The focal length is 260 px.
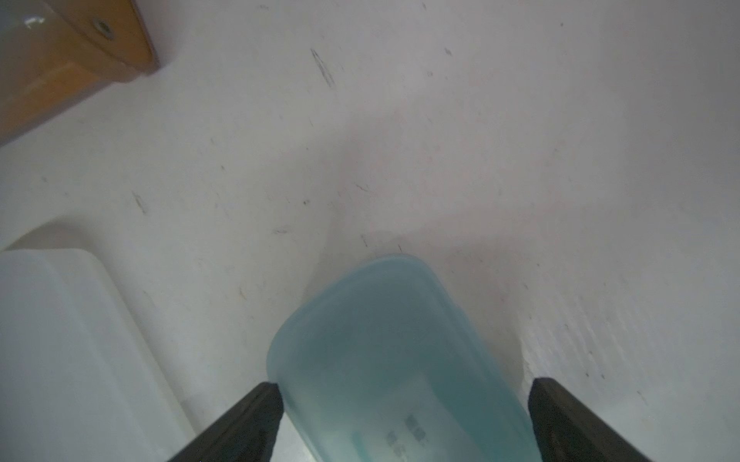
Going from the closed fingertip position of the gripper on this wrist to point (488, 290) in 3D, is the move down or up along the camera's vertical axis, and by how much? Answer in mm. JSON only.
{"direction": "up", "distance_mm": 32}

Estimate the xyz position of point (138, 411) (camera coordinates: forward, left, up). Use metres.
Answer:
(0.111, 0.104, -0.070)

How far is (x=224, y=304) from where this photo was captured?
10.8 centimetres

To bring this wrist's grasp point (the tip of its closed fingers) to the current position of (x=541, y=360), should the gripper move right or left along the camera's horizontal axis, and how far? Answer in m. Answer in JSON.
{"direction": "right", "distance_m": 0.058}

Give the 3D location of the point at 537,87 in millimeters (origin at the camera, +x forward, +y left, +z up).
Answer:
(96, -58, 52)

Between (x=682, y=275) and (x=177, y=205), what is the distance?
0.198 m

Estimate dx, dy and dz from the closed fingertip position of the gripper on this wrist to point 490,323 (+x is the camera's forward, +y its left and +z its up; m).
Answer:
(0.007, -0.038, 0.020)

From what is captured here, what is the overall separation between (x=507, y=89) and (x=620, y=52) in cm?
4.1

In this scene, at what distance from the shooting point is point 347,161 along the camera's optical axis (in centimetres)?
10.2

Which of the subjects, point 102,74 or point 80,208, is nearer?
point 102,74

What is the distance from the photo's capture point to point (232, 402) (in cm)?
11.0

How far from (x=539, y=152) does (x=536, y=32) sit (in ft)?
0.135

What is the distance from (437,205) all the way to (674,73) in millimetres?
95

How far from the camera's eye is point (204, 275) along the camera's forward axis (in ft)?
0.352

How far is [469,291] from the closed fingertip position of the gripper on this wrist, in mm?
44

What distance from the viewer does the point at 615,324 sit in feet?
0.324

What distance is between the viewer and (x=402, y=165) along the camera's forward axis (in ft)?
0.331

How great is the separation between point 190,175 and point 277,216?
3.9cm

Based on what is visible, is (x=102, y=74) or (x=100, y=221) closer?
(x=102, y=74)

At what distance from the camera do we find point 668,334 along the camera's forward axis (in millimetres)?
98

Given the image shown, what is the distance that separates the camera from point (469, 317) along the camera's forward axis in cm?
10.2

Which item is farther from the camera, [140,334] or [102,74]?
[140,334]

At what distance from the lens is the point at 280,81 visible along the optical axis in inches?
4.01

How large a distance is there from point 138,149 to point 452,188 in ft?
0.421

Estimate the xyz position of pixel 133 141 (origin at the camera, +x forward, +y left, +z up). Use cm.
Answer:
(10.6, 10.1, 3.7)
